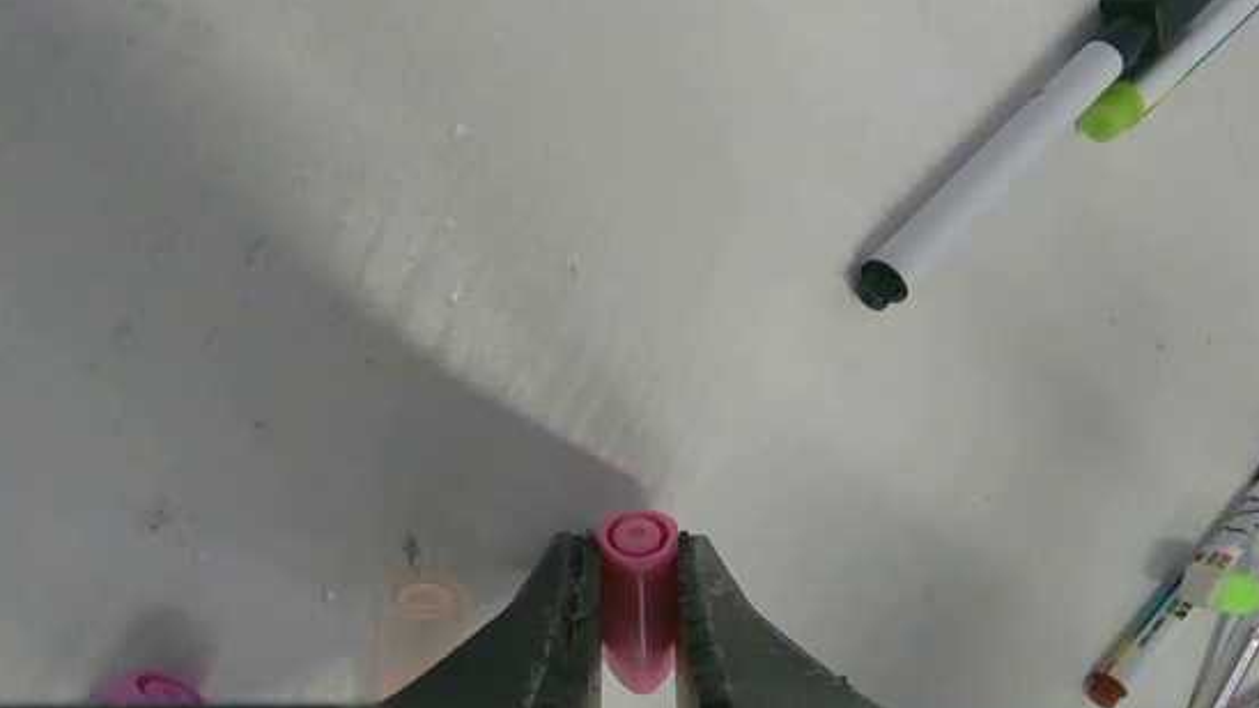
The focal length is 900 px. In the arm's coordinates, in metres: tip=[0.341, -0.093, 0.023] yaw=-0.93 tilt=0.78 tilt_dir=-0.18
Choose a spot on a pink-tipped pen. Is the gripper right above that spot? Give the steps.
Pink-tipped pen: pixel (637, 541)
Where the gripper would land: (615, 536)
Error right in the image ≈ -0.009 m (measured in the arm's xy plane; from this camera angle, the point appears right of the landing spot)
Error up in the image ≈ 0.010 m
Image right, in the arm's axes = (cos(yaw), sin(yaw)) = (cos(-0.93), sin(-0.93)) = (0.598, -0.802)
Image up, in the arm's axes = (-sin(yaw), cos(yaw)) = (0.802, 0.598)
Move = error right × image right + error up × image up = -0.009 × (0.598, -0.802) + 0.010 × (0.802, 0.598) = (0.003, 0.013) m
Goal = tip + move = (0.341, -0.093) + (0.003, 0.013) = (0.344, -0.080) m
Distance to move = √(0.003² + 0.013²) = 0.013 m
Lined up (within 0.02 m)? 0.013 < 0.02, so yes
